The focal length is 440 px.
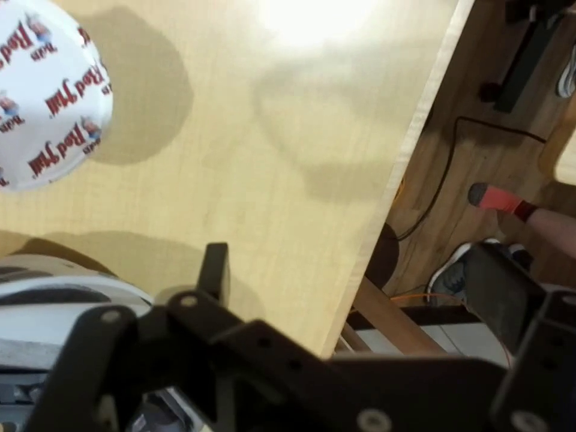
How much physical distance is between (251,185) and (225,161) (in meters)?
0.033

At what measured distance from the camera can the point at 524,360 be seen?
3.51 inches

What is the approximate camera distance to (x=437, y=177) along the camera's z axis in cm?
154.0

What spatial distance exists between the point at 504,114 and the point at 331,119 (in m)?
1.371

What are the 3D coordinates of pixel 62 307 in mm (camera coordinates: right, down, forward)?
(-122, 50, 233)

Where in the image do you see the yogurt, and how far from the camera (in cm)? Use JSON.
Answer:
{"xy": [5, 99], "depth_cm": 20.1}

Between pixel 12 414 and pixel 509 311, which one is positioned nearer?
pixel 509 311

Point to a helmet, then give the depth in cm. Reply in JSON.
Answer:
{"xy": [16, 318], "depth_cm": 21.5}

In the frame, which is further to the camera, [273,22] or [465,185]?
[465,185]

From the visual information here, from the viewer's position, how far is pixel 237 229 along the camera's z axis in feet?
1.269

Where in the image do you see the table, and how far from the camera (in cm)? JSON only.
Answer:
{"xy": [240, 192], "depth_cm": 37.0}

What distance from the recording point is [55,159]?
0.727 feet

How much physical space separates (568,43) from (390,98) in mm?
1441

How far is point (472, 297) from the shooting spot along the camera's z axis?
160mm

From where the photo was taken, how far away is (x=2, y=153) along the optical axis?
211mm

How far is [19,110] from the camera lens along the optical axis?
8.10 inches

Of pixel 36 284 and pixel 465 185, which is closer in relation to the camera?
pixel 36 284

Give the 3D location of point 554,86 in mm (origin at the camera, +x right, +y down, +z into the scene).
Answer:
(906, -442, 1549)

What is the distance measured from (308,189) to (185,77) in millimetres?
146

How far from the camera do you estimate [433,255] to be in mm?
1730
